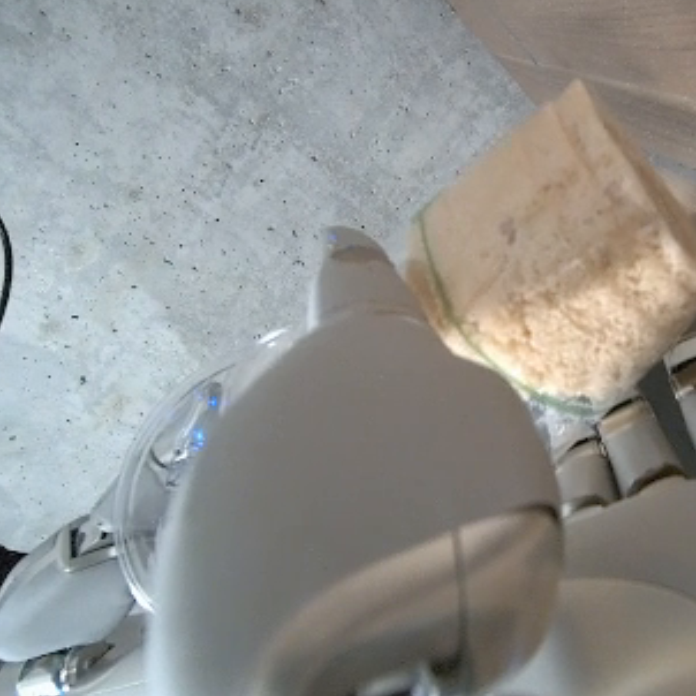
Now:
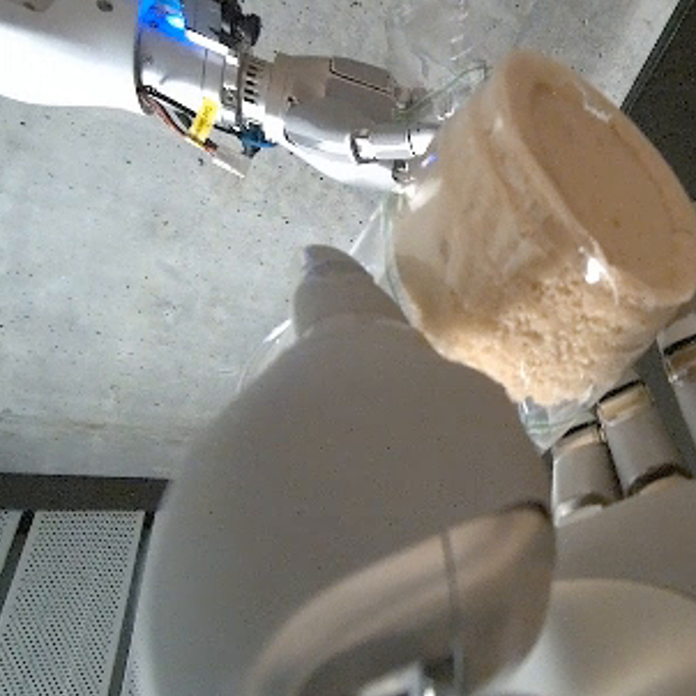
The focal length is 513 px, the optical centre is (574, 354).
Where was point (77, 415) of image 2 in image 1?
out of view
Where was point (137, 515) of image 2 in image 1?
out of view
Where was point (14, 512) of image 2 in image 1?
out of view
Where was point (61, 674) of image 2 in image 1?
out of view
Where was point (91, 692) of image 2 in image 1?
out of view
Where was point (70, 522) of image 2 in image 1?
out of view
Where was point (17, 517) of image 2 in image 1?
out of view
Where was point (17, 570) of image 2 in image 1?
out of view
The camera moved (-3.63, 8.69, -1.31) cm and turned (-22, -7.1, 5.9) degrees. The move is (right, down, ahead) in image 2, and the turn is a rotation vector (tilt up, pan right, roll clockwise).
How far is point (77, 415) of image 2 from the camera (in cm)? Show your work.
Same point in image 1: out of view, so can't triangulate
Depth by eye ≈ 106.9 cm
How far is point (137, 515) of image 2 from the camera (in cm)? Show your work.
Same point in image 1: out of view, so can't triangulate
Depth by eye ≈ 118.7 cm
